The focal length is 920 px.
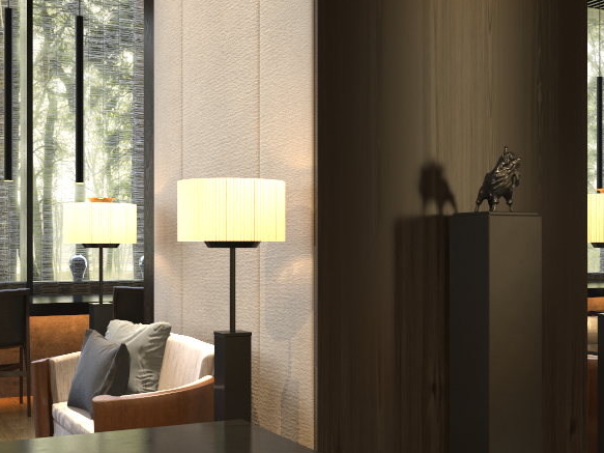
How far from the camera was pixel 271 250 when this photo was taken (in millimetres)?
3628

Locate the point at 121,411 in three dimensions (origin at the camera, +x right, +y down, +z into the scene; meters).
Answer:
(-0.64, 0.66, 3.27)

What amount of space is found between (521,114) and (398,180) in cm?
64

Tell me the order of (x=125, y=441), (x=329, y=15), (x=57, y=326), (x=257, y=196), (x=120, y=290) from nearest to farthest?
(x=125, y=441), (x=257, y=196), (x=329, y=15), (x=120, y=290), (x=57, y=326)

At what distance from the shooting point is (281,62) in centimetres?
357

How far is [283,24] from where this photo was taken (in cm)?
355

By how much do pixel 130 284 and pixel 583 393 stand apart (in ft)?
17.7

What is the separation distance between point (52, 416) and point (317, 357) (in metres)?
1.84

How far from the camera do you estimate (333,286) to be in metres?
3.25

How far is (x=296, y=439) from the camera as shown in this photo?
341 centimetres

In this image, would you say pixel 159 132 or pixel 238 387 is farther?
pixel 159 132

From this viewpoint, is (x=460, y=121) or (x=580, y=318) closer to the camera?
(x=460, y=121)

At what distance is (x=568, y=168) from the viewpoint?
374cm

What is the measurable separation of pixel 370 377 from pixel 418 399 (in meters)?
0.23

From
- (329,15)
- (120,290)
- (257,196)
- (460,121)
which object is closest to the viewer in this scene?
(257,196)

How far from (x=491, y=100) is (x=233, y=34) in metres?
1.17

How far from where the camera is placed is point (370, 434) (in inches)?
130

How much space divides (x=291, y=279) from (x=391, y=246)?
40cm

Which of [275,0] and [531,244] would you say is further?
[275,0]

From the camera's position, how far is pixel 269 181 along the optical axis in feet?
10.2

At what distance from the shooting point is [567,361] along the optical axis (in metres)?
3.72

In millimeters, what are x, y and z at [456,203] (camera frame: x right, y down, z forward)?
(589, -87, 3488)

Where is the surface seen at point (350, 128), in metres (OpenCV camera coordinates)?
(0.17, -0.35, 3.29)
